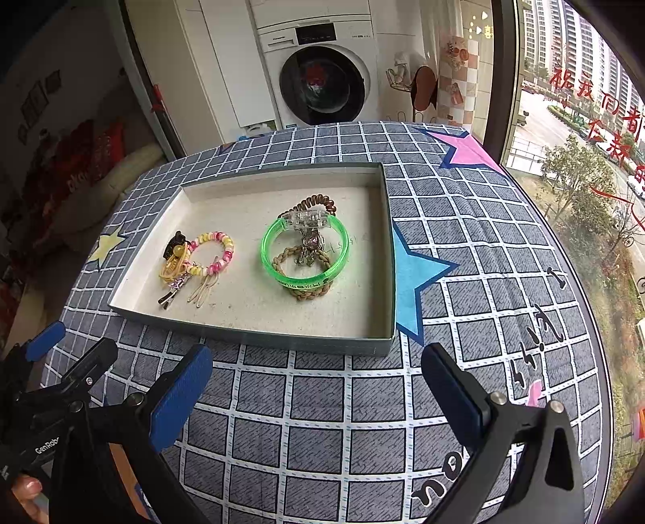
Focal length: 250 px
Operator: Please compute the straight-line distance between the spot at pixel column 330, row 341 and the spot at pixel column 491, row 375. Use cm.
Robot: 12.9 cm
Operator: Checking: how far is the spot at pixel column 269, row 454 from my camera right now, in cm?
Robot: 14.0 cm
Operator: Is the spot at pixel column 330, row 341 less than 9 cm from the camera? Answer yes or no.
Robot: no
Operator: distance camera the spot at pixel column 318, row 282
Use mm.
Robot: 194 mm
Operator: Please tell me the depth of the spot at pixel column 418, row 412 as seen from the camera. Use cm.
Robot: 14.2 cm
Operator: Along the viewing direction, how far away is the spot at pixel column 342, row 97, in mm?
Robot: 1001 mm
